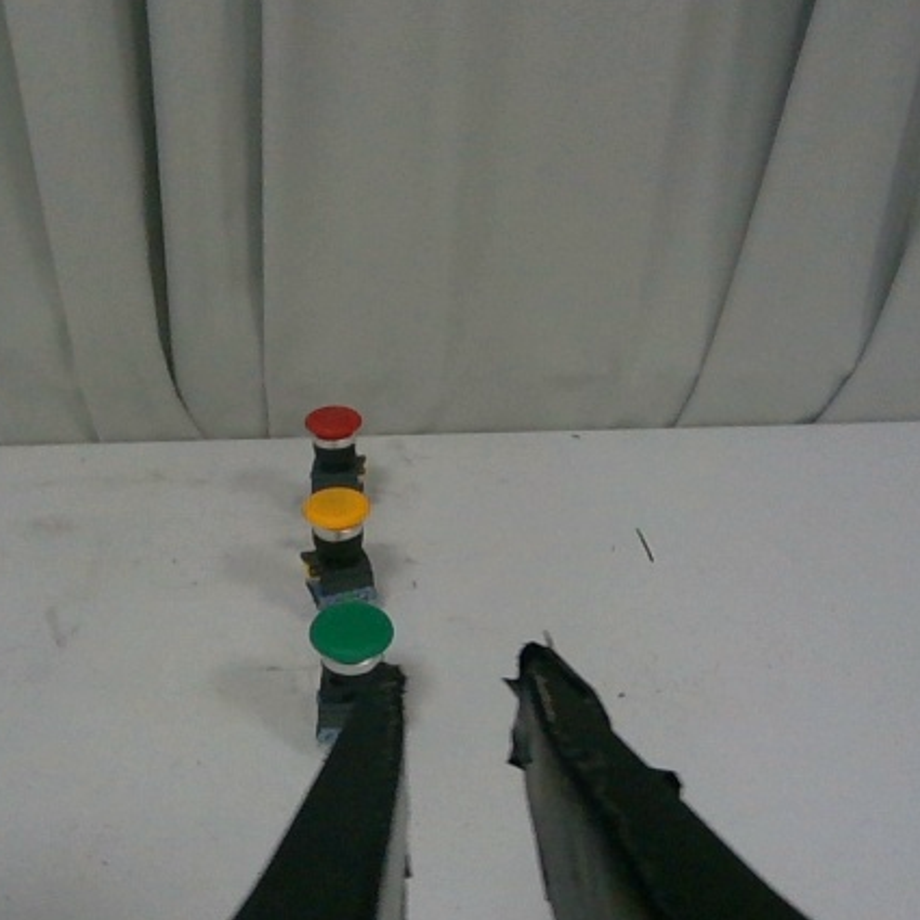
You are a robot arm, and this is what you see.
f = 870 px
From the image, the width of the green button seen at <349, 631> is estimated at 0.037 m.
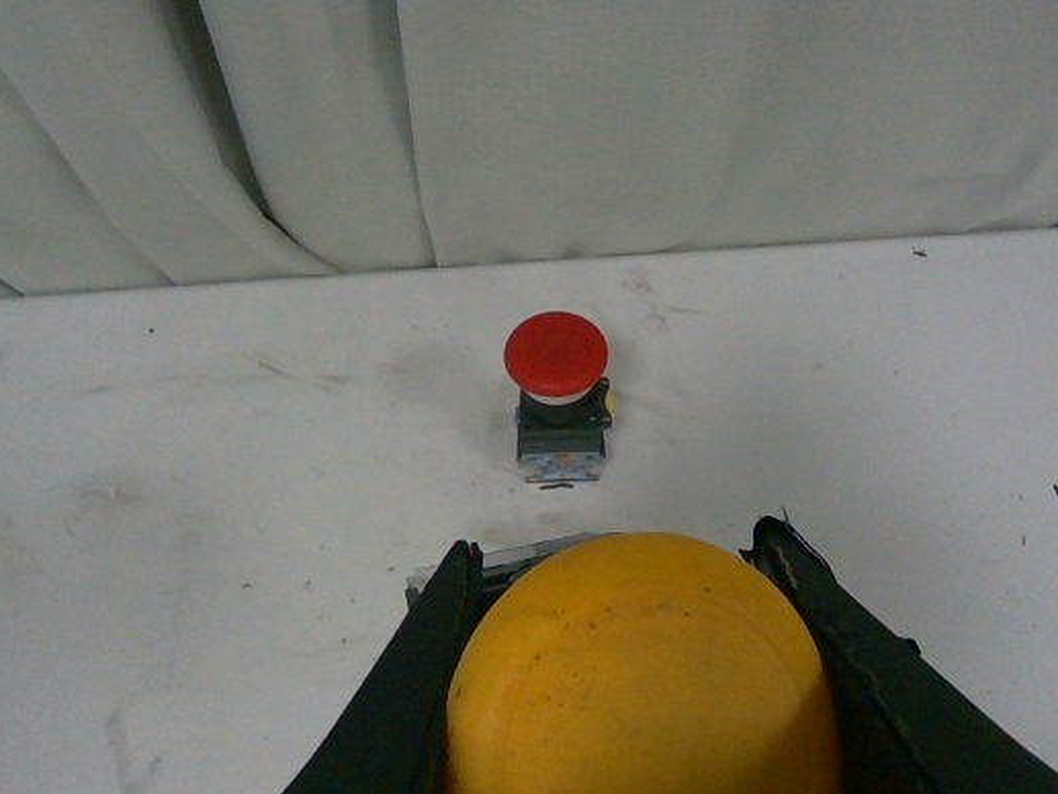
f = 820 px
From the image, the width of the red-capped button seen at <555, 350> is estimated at 0.037 m.
